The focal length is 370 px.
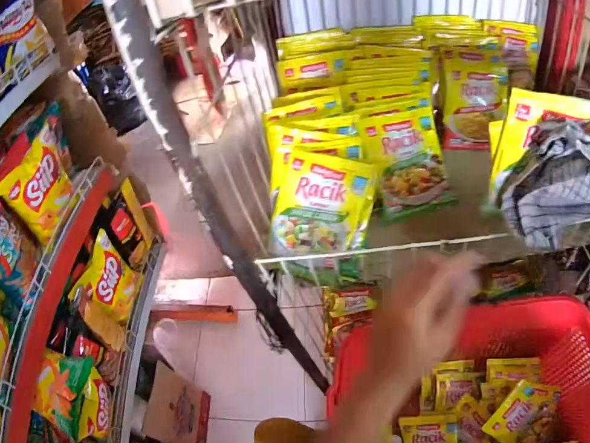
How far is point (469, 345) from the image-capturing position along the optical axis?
58.9cm

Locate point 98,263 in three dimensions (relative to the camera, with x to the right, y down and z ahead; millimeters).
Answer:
(-456, 92, 760)

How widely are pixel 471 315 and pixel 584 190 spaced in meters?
0.385

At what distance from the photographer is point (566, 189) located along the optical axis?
270 millimetres

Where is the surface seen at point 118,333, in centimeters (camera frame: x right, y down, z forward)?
(-42.9, 25.1, 77.7)

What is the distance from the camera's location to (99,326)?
27.93 inches

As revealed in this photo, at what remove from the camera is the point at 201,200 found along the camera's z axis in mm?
282

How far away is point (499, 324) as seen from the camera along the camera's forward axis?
21.72 inches

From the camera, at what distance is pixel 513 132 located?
0.875ft

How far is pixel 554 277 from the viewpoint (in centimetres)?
56.4

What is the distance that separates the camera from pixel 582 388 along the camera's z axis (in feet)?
1.332

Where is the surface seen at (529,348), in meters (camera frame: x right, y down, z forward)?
(0.392, 0.226, 0.522)

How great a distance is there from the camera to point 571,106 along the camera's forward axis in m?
0.234
